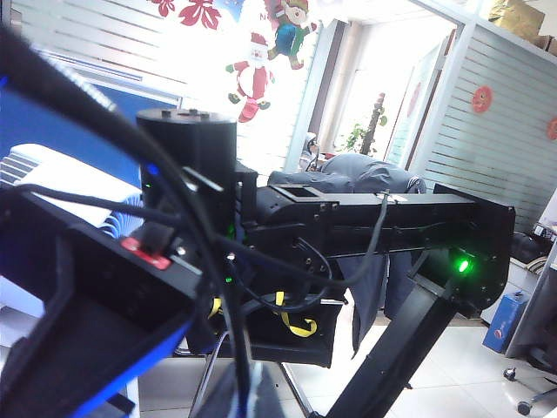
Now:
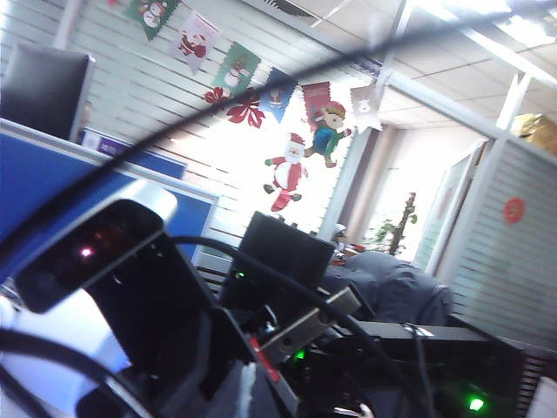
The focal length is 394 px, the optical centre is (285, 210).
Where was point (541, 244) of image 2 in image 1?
[507, 132]
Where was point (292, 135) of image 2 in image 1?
[253, 35]
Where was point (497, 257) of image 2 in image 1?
[465, 149]
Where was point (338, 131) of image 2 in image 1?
[302, 26]
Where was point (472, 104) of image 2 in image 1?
out of view
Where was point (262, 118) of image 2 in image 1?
[218, 18]
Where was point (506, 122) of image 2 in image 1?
[474, 5]
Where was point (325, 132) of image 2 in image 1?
[288, 29]
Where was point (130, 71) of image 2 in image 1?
out of view
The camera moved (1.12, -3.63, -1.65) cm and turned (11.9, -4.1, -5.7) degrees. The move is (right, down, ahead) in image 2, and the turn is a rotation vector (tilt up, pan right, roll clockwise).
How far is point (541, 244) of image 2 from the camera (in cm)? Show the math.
In image 1: (507, 132)
Lens distortion: small
Corrected for the turn = (507, 132) rotated by (-11.9, 4.1, 5.7) degrees = (545, 238)
Disparity in y = 238 - 244 = -6 px, too small to triangulate
Depth by eye: about 232.3 cm
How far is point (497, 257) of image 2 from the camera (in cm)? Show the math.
In image 1: (465, 149)
Lens distortion: small
Corrected for the turn = (465, 149) rotated by (-11.9, 4.1, 5.7) degrees = (500, 251)
Disparity in y = 251 - 257 = -6 px, too small to triangulate
Depth by eye: about 226.4 cm
